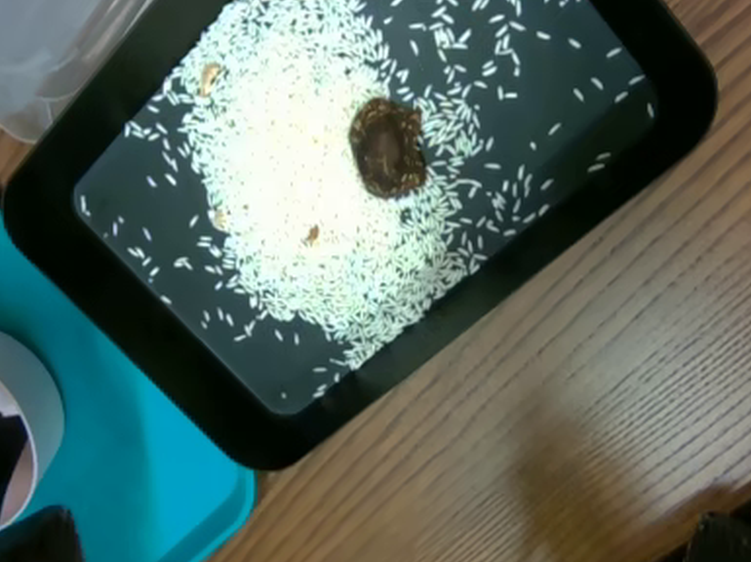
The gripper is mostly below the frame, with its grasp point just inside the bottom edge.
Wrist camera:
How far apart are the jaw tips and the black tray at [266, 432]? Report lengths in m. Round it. 0.26
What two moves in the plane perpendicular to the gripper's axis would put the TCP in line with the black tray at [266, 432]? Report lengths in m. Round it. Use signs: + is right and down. (-0.06, 0.13)
